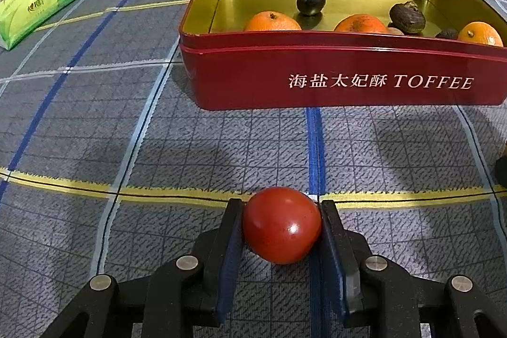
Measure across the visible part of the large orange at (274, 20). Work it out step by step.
True size ~ 3.1 cm
Edge pixels: (247, 21), (295, 20)
Size in pixels = sqrt((295 - 247)**2 + (21 - 20)**2) = 48 px
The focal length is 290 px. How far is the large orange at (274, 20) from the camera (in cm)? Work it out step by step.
Depth = focal length * true size / size in pixels = 290 * 3.1 / 48 = 18.7 cm
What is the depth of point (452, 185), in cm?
13.9
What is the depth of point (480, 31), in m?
0.15
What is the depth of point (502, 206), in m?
0.13
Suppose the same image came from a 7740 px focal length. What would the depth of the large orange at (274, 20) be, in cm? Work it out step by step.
Depth = focal length * true size / size in pixels = 7740 * 3.1 / 48 = 499.9 cm
